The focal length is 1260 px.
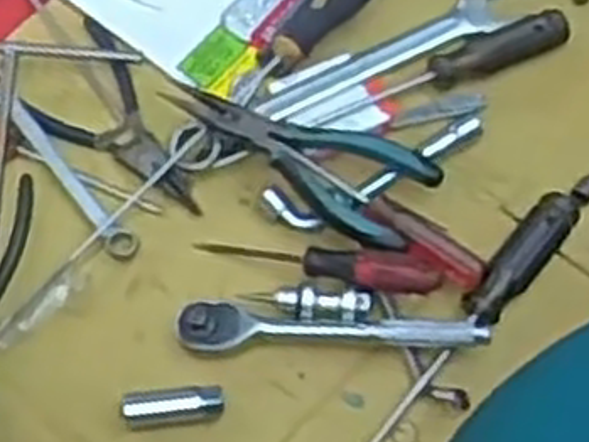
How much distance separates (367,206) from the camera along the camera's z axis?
0.85 m

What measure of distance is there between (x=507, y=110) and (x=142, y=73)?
259mm

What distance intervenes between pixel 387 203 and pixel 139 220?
168 millimetres

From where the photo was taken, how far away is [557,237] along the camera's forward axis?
33.54 inches

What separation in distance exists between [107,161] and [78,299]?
0.10 m

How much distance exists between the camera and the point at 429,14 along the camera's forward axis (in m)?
0.94

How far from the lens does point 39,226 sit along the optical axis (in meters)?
0.85

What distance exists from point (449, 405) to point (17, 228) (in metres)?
0.31

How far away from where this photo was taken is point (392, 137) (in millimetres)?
895

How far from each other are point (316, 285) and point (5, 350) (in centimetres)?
20.9

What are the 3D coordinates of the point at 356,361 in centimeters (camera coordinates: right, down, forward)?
(3.9, 9.1, 82.9)

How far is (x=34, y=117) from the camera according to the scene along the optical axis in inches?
34.89

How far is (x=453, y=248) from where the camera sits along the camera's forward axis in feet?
2.75

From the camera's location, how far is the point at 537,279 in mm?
850

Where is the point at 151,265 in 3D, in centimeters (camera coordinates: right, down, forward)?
(-9.7, 3.0, 84.9)

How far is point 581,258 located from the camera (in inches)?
33.85

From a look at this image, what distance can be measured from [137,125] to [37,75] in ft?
0.27

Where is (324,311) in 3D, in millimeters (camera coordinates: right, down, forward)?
(19, 58, 830)
